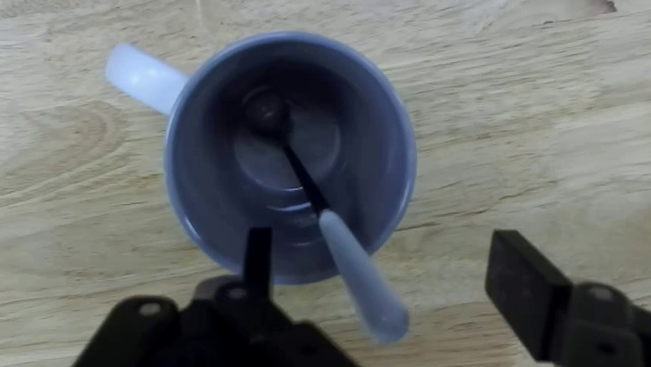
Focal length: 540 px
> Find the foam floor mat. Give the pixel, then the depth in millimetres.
foam floor mat not found
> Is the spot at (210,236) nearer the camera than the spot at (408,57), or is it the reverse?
the spot at (210,236)
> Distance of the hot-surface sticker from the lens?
hot-surface sticker not visible
